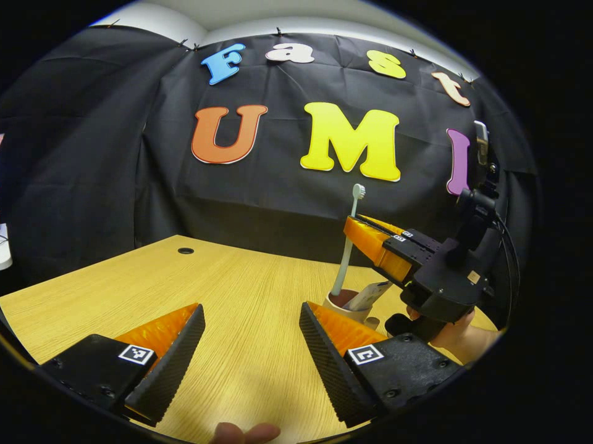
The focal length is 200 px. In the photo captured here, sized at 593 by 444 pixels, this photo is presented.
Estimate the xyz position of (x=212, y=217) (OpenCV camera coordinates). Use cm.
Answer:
(-29.8, -2.0, 66.2)

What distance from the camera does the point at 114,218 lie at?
48.6cm

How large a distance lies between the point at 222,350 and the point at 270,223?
0.499 metres

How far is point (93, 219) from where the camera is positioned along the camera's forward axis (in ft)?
1.293

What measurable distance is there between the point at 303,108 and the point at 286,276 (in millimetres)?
639

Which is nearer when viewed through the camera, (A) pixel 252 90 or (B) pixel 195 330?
(B) pixel 195 330

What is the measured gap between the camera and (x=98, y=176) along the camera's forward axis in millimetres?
387

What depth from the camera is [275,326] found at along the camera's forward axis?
0.289 meters

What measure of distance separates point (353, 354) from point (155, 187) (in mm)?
830

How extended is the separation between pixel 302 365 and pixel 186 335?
20.7 centimetres

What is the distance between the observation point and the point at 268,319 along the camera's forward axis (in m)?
0.304

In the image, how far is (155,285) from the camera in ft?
1.004

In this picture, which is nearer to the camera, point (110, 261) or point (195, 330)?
point (195, 330)

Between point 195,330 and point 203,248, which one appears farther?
point 203,248

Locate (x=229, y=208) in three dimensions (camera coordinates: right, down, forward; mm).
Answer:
(-231, -54, 655)

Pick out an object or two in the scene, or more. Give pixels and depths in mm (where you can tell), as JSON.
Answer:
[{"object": "wooden desktop", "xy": [235, 290], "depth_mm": 379}, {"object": "toothpaste", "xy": [369, 295]}, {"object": "toothbrush", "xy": [348, 246]}, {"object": "cup", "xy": [346, 306]}]

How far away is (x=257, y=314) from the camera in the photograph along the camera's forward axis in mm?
312

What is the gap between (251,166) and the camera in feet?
2.100
